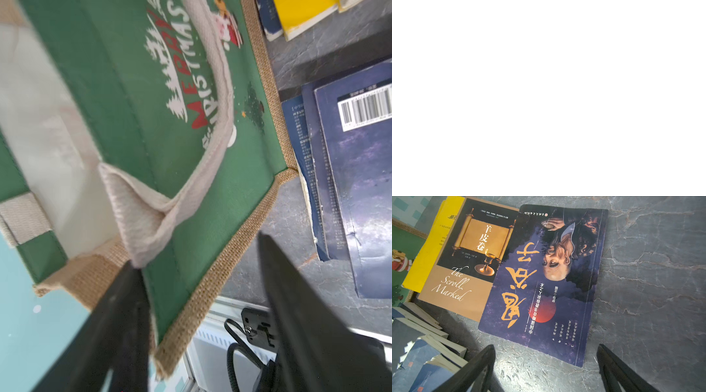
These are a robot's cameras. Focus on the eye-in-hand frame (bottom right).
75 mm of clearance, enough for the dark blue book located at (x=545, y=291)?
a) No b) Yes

a) No

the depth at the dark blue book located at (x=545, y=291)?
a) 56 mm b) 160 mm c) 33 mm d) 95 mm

b) 160 mm

